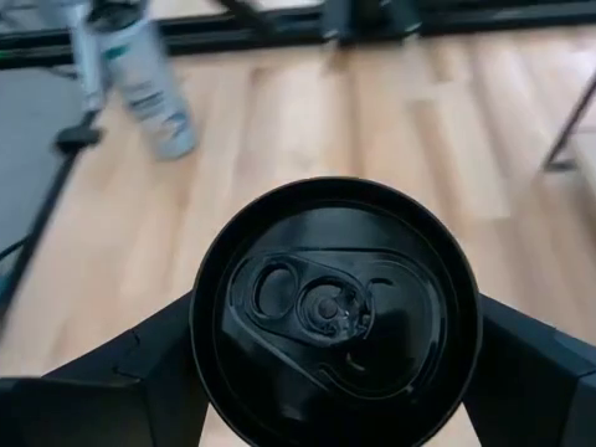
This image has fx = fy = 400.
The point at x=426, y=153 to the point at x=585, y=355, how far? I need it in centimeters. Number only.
39.2

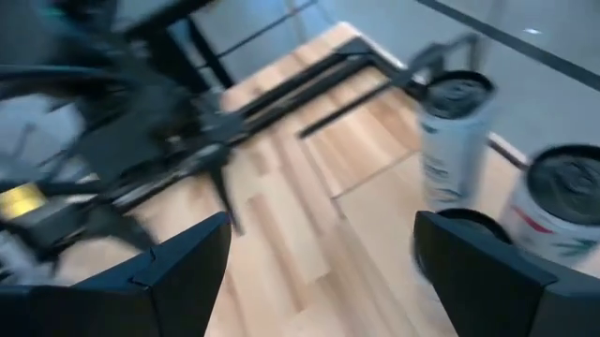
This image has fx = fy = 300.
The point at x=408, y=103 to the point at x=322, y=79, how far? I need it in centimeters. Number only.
17.8

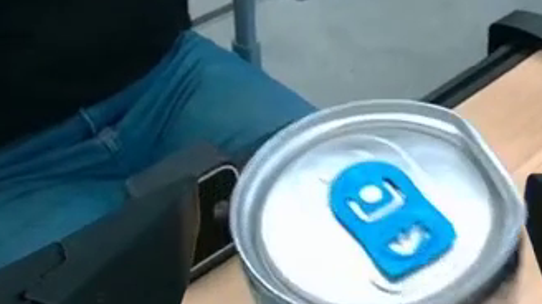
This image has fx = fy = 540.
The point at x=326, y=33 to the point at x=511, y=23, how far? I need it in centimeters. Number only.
158.2

